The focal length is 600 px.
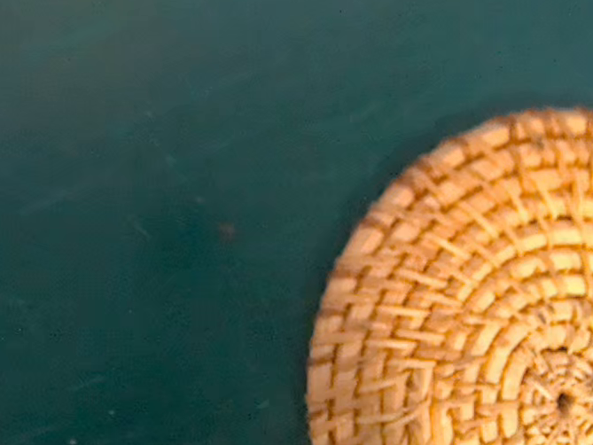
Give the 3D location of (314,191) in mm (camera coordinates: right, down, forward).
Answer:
(3, -5, 116)

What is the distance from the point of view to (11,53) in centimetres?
10.7

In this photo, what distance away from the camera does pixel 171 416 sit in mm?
111

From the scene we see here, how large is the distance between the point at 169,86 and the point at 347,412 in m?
0.067

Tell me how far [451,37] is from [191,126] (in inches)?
2.10

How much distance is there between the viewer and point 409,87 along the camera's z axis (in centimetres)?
12.0

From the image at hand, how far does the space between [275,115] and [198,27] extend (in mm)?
20

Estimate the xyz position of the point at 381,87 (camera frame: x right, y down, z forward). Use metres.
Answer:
(0.016, -0.024, 0.118)

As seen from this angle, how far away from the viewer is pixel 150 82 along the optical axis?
0.111 metres

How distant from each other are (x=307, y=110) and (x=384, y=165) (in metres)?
0.018

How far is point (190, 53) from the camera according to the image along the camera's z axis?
112 mm

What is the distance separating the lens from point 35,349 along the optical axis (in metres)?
0.107

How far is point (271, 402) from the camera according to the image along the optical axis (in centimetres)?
11.4

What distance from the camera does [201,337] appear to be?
0.112 m

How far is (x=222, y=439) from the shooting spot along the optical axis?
11.3 centimetres

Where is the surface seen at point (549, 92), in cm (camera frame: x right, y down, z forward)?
(5.1, -2.4, 12.5)

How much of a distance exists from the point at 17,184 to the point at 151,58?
0.032m

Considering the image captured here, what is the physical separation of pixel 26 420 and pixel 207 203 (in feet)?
0.164
